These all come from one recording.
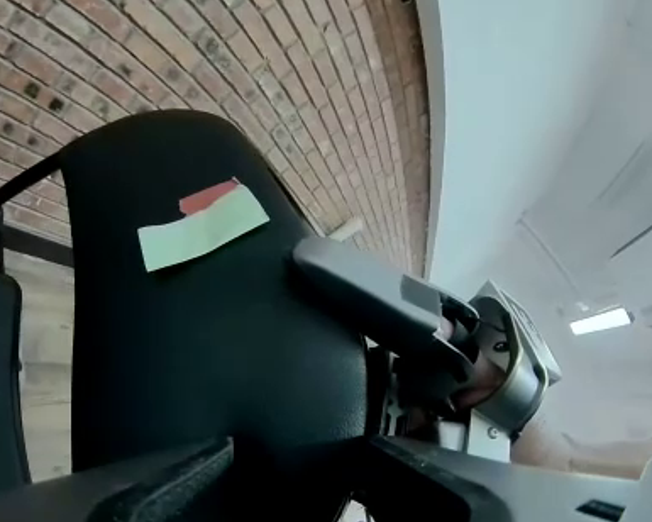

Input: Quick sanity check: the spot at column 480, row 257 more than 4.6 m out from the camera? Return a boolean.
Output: false
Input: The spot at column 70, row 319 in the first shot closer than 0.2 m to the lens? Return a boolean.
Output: false
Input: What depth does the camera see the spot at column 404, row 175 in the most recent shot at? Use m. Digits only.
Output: 1.34
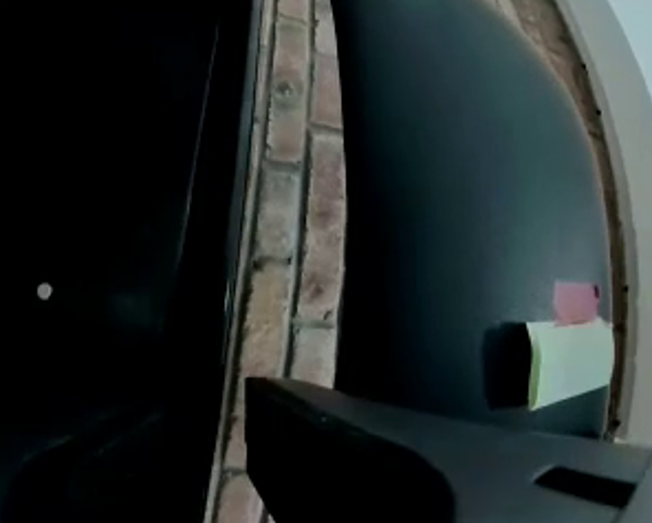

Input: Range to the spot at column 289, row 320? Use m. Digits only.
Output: 0.37
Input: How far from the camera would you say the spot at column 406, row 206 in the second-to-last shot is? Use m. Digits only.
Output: 1.57
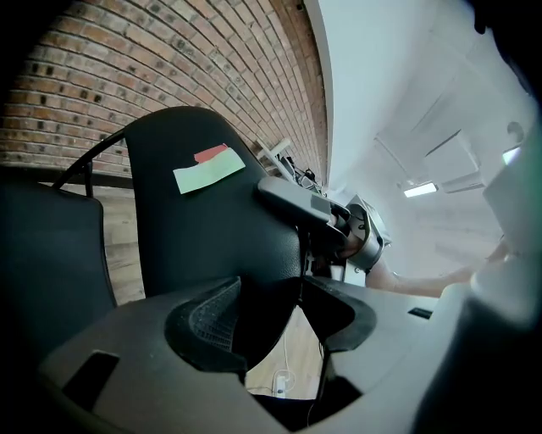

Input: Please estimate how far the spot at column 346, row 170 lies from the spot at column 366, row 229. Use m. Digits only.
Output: 3.64
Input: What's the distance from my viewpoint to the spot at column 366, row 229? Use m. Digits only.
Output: 0.12
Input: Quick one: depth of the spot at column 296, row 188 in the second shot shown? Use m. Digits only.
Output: 0.39
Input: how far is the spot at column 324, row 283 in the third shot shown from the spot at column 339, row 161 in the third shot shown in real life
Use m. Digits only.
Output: 2.54
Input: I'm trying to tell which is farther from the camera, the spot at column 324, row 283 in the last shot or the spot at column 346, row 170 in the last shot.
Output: spot at column 346, row 170 in the last shot
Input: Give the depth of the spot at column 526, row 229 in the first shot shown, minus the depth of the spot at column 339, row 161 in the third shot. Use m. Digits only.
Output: 0.61
